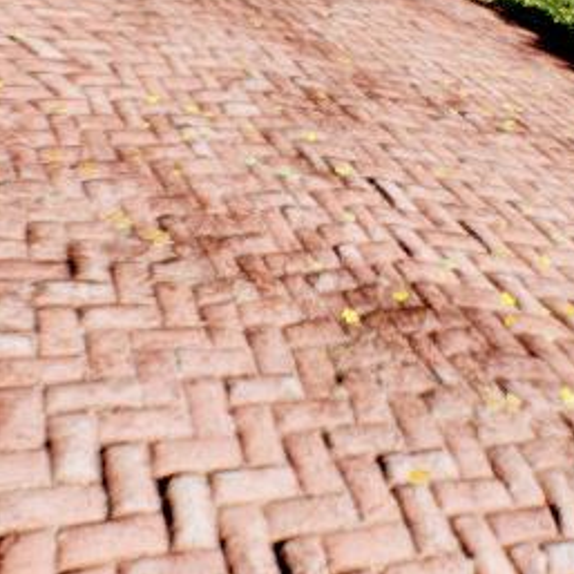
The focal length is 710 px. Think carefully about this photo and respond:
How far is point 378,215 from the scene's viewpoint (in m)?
4.26

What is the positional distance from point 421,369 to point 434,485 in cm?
60

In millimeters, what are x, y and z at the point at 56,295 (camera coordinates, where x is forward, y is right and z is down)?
(3241, -973, 6)

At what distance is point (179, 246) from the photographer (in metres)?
3.66

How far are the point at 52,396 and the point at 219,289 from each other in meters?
0.92

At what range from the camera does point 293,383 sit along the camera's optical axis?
126 inches

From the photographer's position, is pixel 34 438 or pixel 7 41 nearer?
pixel 34 438

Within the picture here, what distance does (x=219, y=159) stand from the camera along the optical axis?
431 centimetres

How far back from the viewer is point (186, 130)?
4457 mm

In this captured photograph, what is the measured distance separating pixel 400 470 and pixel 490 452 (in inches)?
17.5

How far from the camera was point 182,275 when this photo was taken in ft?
11.5

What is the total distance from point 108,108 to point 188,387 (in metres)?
2.17

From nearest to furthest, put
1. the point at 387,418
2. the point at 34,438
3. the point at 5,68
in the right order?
the point at 34,438 < the point at 387,418 < the point at 5,68

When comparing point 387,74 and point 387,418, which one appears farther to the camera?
point 387,74

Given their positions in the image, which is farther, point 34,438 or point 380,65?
point 380,65

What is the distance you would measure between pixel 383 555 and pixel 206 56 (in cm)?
383

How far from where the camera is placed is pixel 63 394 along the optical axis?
2892mm

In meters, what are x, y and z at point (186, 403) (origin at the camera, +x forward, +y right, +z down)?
(2.99, -0.38, 0.42)

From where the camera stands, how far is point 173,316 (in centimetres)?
331

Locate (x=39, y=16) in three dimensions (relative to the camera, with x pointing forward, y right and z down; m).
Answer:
(5.07, -1.78, -1.97)

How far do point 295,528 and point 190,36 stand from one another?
402 centimetres

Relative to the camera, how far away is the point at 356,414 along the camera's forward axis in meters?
3.14

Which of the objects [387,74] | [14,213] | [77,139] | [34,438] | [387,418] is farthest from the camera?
[387,74]
